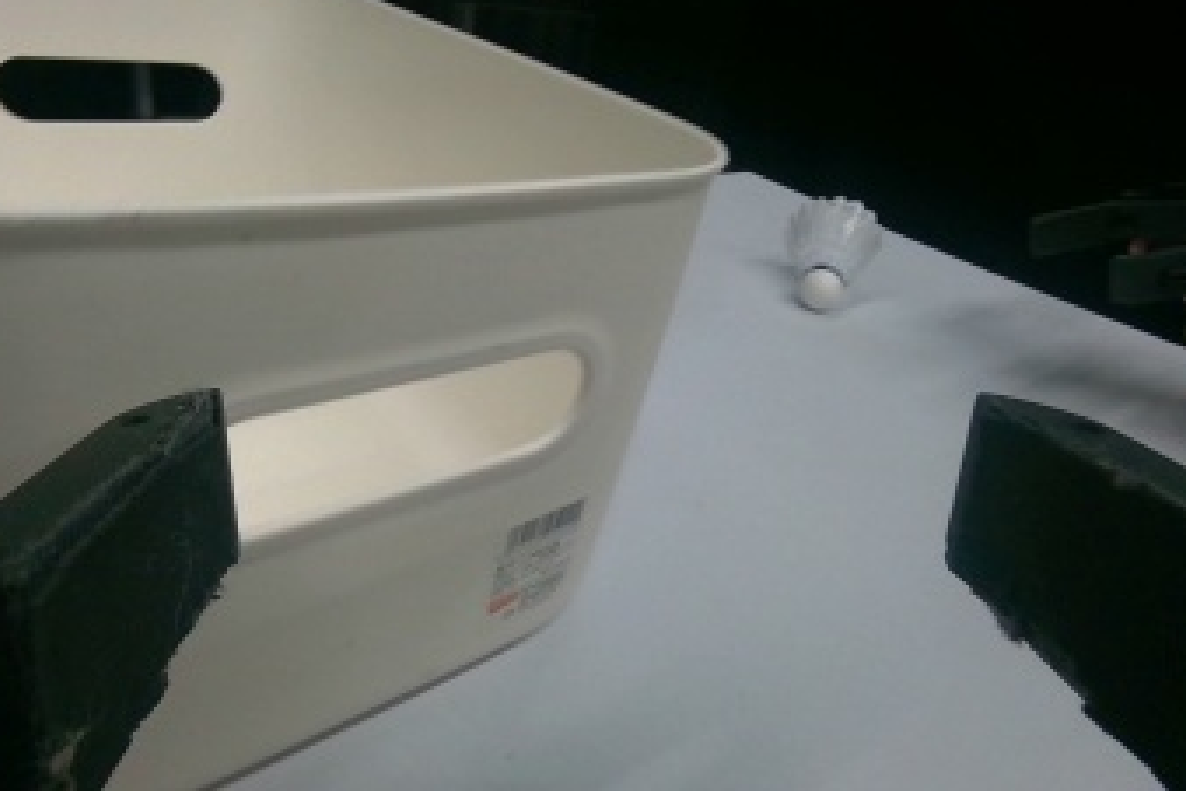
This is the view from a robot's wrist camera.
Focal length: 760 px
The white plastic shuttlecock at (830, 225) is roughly five centimetres across.
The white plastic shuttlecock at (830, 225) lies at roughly fifty centimetres from the camera.
